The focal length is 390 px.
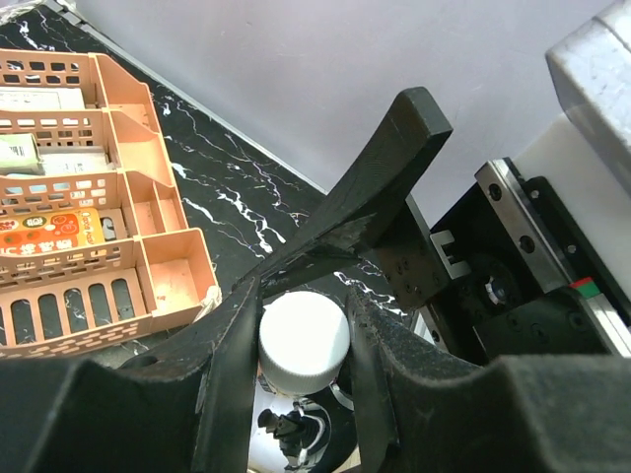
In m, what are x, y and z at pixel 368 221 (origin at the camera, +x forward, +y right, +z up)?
(0.160, 0.025, 0.007)

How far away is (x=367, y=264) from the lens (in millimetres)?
610

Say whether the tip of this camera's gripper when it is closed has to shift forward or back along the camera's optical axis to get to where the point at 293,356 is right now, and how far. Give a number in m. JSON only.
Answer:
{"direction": "back", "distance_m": 0.029}

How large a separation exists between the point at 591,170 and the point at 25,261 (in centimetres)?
41.5

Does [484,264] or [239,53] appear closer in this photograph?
[484,264]

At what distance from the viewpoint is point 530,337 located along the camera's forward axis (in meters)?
0.125

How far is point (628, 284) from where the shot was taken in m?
0.104

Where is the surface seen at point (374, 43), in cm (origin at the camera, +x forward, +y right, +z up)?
(46.2, 7.9, 23.5)

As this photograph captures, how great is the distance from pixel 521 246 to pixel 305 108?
0.481m

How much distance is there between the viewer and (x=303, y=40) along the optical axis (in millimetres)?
488

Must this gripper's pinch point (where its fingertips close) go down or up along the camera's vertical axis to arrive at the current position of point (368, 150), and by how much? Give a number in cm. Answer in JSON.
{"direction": "up", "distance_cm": 5.2}

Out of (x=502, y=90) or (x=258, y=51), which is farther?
(x=258, y=51)

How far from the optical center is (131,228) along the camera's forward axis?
432 millimetres

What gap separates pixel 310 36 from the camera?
1.581 ft

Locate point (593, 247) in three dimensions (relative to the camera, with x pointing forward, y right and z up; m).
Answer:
(0.110, 0.082, -0.002)

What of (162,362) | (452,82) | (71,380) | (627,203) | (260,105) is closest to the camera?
(71,380)

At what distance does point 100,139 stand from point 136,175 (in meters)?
0.090

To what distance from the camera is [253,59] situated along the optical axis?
0.534 m

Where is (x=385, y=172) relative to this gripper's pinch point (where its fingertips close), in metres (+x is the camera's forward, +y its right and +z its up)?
(-0.011, 0.030, 0.043)

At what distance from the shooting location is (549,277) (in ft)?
0.380

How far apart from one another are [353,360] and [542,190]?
0.079 metres

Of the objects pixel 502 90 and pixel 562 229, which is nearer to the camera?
pixel 562 229

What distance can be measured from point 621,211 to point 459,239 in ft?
0.205

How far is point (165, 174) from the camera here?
488 millimetres

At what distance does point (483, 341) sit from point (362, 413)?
70 mm

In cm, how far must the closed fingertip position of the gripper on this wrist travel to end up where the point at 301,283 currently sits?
4.5

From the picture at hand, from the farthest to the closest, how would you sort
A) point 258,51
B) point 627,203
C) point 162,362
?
point 258,51
point 627,203
point 162,362
